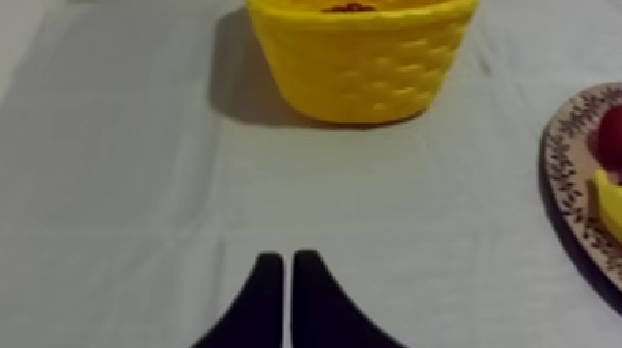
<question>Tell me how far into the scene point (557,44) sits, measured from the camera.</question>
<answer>554 mm</answer>
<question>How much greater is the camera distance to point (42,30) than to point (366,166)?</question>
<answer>193 mm</answer>
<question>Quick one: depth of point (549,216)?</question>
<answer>370 mm</answer>
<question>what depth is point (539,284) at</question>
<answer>327 mm</answer>
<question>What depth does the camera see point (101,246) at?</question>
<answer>358 mm</answer>
